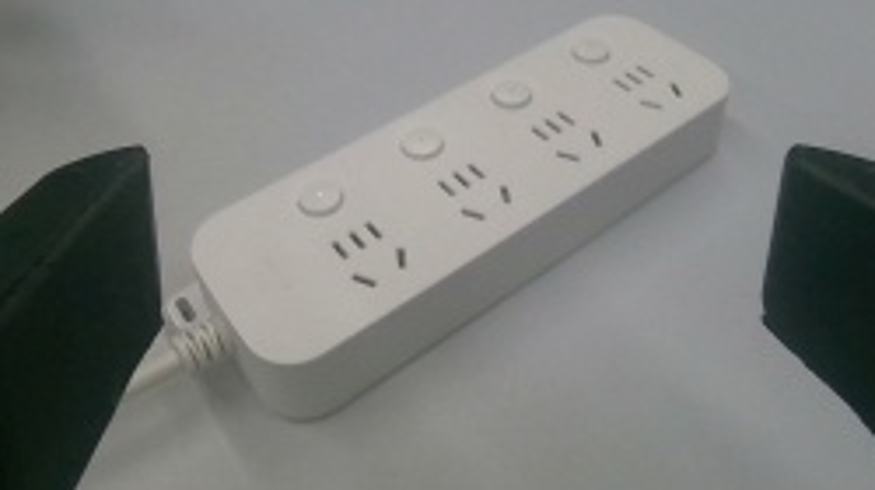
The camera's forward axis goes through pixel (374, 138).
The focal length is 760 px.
What are the camera-frame x, y, z coordinates of the round button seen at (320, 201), in centimeters? The axes are x right, y up, z forward.
(-1.8, -2.0, 24.6)
Express the location of the power strip relative to the camera as a 3D vector in centimeters, with the axes being x right, y up, z forward.
(-0.2, -3.4, 23.2)
